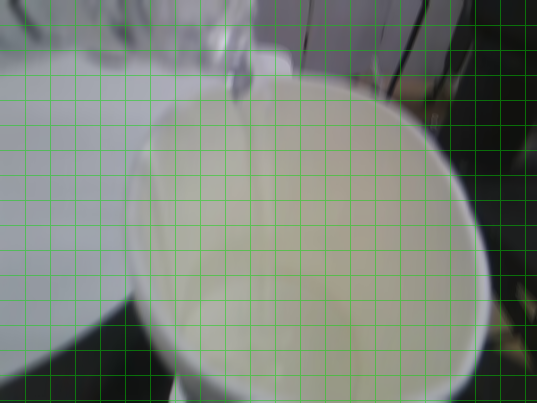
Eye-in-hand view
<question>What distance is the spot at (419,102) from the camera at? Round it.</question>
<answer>About 214 cm from the camera.</answer>
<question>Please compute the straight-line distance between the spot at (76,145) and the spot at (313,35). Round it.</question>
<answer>Close to 159 cm.</answer>
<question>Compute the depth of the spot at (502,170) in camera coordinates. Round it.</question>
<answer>37 cm, roughly.</answer>
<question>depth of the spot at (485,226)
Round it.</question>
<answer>Maybe 33 cm.</answer>
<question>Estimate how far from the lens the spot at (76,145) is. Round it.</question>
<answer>It's roughly 39 cm from the lens.</answer>
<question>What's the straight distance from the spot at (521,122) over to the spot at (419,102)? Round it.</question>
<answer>Estimated: 194 cm.</answer>
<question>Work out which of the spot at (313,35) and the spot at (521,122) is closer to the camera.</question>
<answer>The spot at (521,122) sits closer.</answer>
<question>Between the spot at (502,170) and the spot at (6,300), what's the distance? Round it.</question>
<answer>Around 40 cm, point to point.</answer>
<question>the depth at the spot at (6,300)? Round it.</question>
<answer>I'd estimate 26 cm.</answer>
